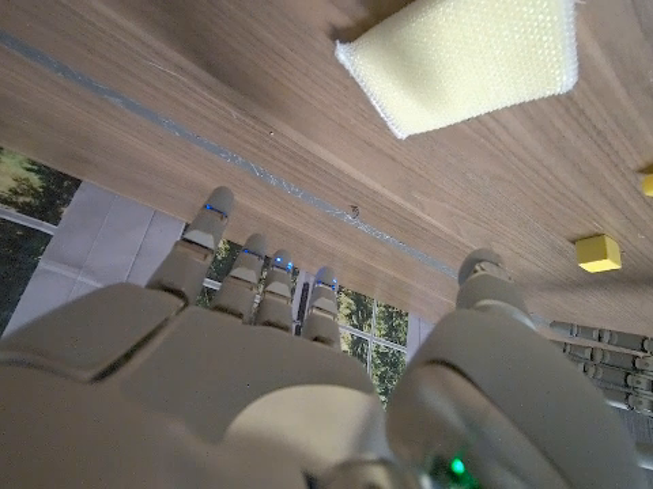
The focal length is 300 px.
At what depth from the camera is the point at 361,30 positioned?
0.577ft

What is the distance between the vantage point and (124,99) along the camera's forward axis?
27.0 centimetres

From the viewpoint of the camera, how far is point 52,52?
0.24 meters

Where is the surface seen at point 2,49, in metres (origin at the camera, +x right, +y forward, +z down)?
(-0.264, 0.246, -0.146)

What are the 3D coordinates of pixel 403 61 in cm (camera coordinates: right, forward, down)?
(4.1, 16.8, -9.1)

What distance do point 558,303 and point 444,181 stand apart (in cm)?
37.2

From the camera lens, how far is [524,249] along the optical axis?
1.180 feet

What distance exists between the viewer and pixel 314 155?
284 millimetres

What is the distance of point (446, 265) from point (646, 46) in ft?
1.04

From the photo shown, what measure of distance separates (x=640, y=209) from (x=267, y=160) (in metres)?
0.33

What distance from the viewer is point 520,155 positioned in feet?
0.77

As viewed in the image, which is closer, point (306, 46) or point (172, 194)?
point (306, 46)

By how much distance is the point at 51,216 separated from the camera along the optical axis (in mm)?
422

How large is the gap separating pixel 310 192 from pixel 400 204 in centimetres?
10.0

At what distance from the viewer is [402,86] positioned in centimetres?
18.1

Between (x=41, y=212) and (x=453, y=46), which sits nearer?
(x=453, y=46)

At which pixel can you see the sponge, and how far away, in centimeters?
(463,61), 16.1 centimeters

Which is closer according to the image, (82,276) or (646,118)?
(646,118)
